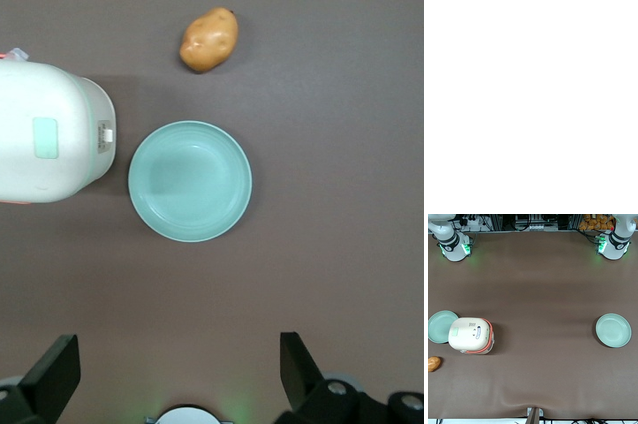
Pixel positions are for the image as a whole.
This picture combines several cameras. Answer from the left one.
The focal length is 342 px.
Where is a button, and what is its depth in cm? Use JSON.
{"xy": [46, 138], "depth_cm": 37.4}
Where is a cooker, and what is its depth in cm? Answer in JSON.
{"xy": [11, 132], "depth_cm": 37.3}
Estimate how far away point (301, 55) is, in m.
0.517
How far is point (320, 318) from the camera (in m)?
0.635
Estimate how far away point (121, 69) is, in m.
0.529
